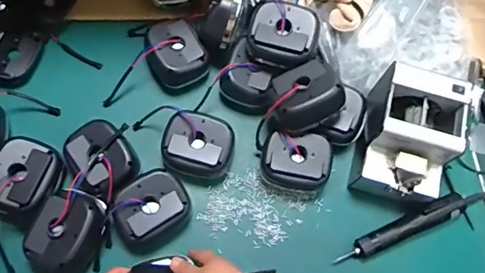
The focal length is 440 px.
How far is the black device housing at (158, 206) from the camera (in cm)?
70.2
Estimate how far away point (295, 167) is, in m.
0.703
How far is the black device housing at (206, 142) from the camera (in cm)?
74.2
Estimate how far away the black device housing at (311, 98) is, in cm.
71.1
